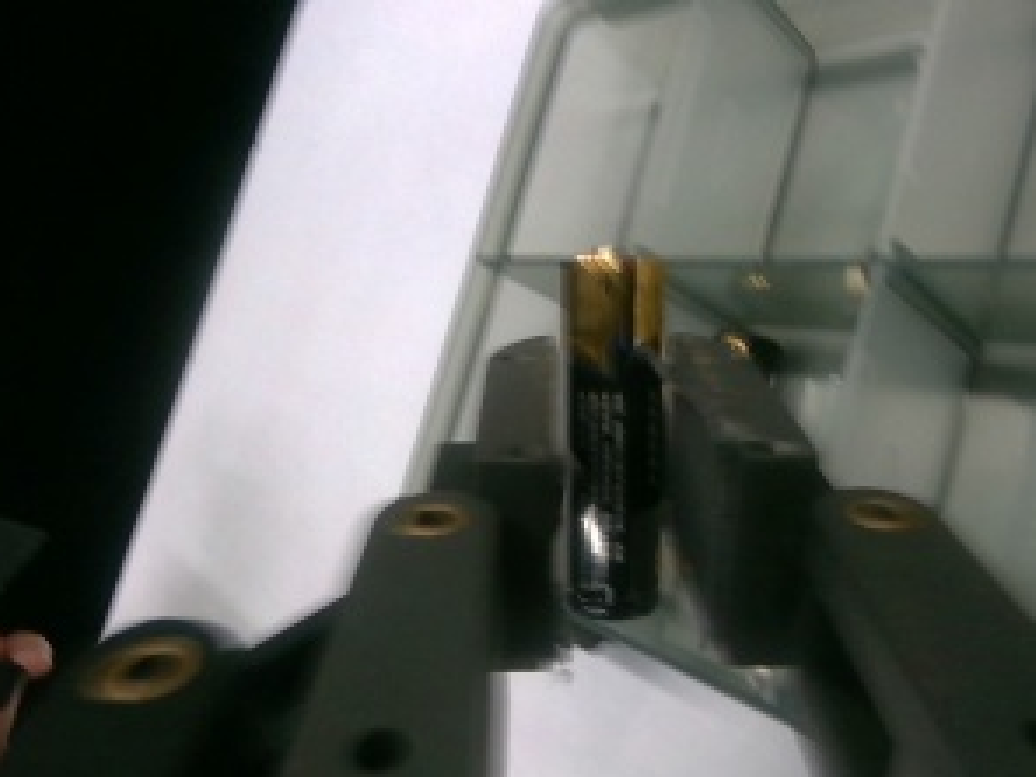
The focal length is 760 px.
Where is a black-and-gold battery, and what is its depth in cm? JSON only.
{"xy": [610, 474], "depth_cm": 9.5}
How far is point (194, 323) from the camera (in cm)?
43.8
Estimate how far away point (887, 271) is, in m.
0.105
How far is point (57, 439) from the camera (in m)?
0.408
